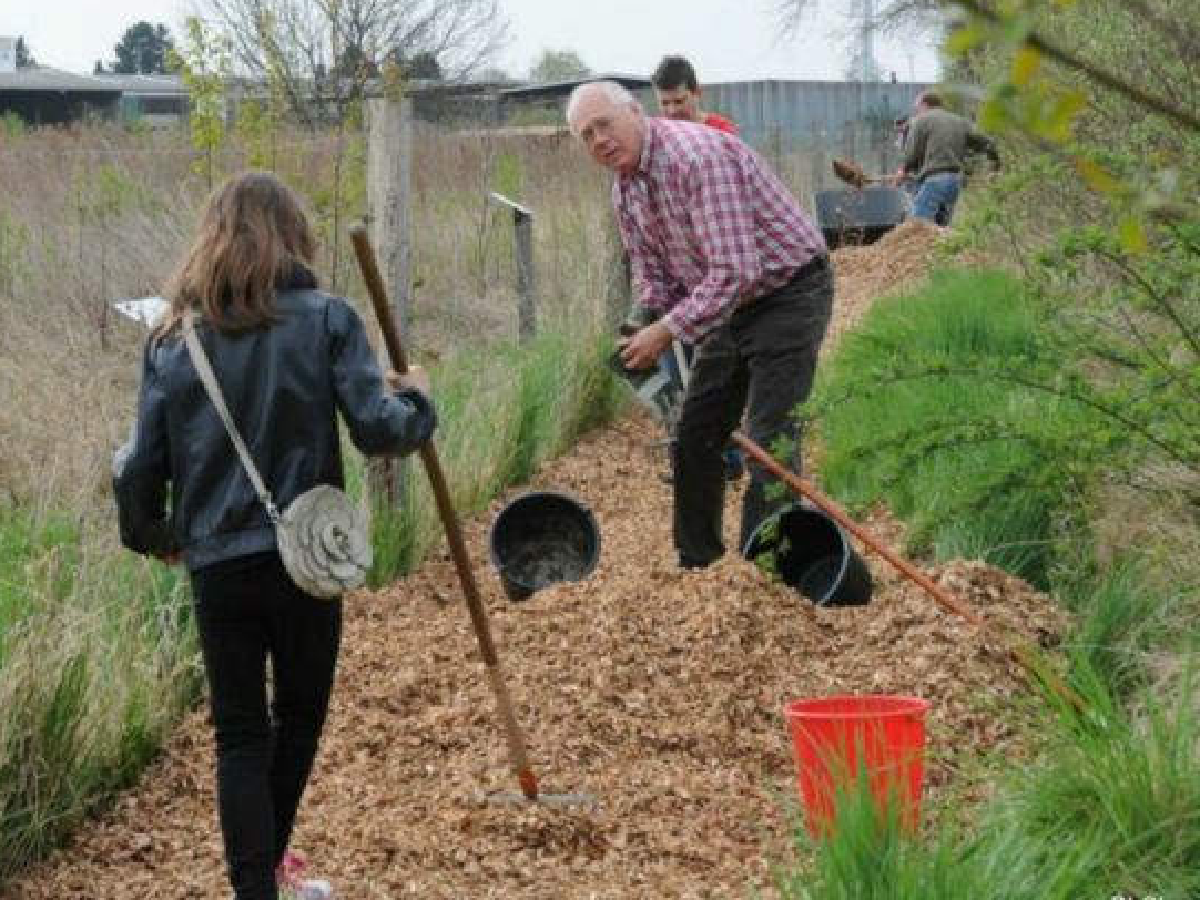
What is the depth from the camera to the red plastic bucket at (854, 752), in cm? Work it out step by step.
Edge pixels: (792, 759), (925, 759)
Real size across the line of sight ≈ 25.6 cm
Size in the image = 925 − 792 = 133 px
Focal length ≈ 2140 px
Distance = focal length × real size / size in the image = 2140 × 25.6 / 133 = 411.9 cm
